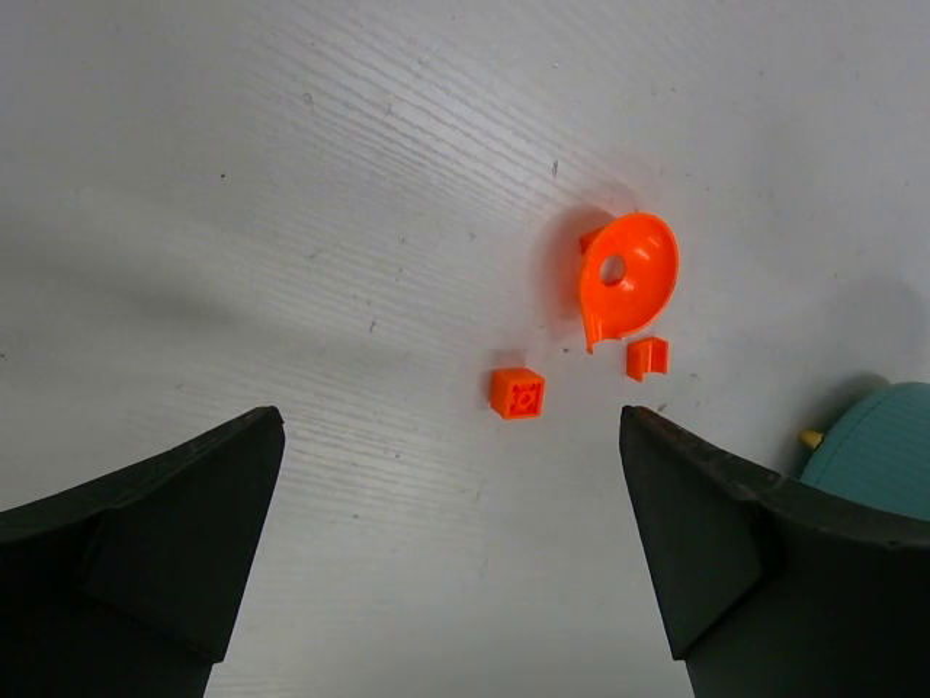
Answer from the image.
(1) Moving the orange disc which way, left or right, would make it less off-centre in the picture?
Solution: Left
(2) In the camera's view, which direction should the gripper travel to get farther from the orange disc, right or left?
Solution: Left
